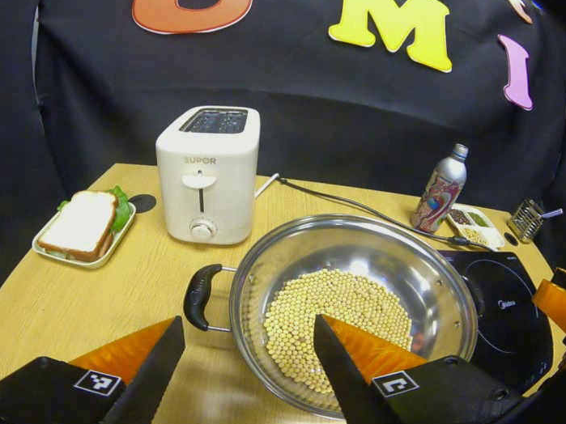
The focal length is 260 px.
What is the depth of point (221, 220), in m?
0.308
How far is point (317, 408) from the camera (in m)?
0.125
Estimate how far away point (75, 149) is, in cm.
50.7
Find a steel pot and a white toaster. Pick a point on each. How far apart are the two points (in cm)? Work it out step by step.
Steel pot: at (357, 246), depth ≈ 30.0 cm
White toaster: at (208, 175), depth ≈ 26.9 cm
Gap in the image plane ≈ 19.7 cm
Depth gap = 30.0 − 26.9 = 3.1 cm
Straight-line distance = √(gap in the image plane² + depth gap²) = √(19.7² + 3.1²) = 19.9 cm
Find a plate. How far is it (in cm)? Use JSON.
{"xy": [88, 265], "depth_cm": 26.0}
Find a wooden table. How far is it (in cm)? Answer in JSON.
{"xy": [80, 303], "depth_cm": 23.2}
